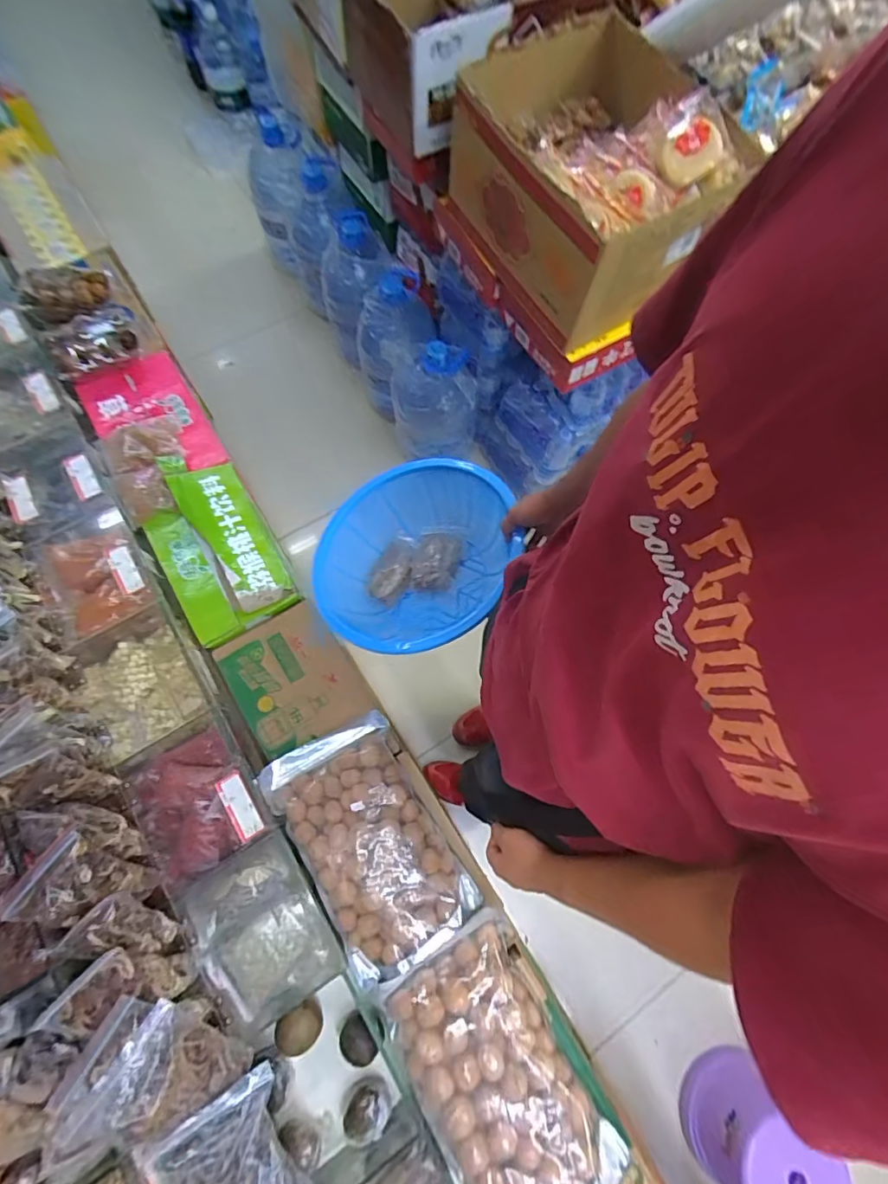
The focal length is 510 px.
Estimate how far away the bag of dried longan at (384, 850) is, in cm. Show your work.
Edges: (315, 740), (424, 958)
True size: about 35.4 cm
Size in the image = sqrt((424 - 315)^2 + (958 - 740)^2) = 244 px
Distance from the camera = focal length * true size / size in the image = 510 * 35.4 / 244 = 74.0 cm
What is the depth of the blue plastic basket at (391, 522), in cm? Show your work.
Edges: (315, 552), (521, 552)
True size: about 34.7 cm
Size in the image = 521 - 315 = 206 px
Distance from the camera = focal length * true size / size in the image = 510 * 34.7 / 206 = 85.9 cm
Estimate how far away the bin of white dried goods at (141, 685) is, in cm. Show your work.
Edges: (109, 630), (164, 739)
True size: about 19.1 cm
Size in the image = sqrt((164 - 109)^2 + (739 - 630)^2) = 122 px
Distance from the camera = focal length * true size / size in the image = 510 * 19.1 / 122 = 79.8 cm
